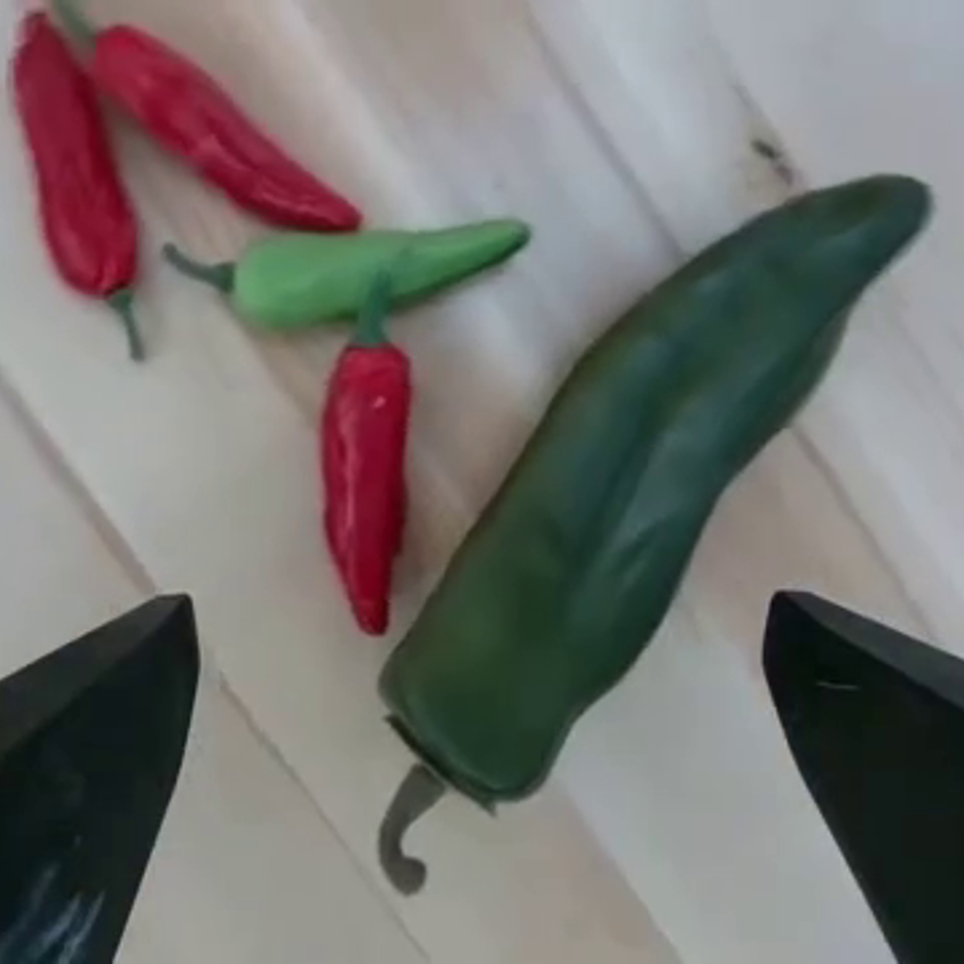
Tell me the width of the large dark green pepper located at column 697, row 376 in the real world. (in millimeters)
33 millimeters
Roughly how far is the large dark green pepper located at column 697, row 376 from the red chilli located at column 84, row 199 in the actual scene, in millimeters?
113 millimeters
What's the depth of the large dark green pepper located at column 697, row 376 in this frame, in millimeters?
143 millimeters
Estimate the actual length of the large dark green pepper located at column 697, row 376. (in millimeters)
152 millimeters
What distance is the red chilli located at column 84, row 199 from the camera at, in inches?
6.2 inches
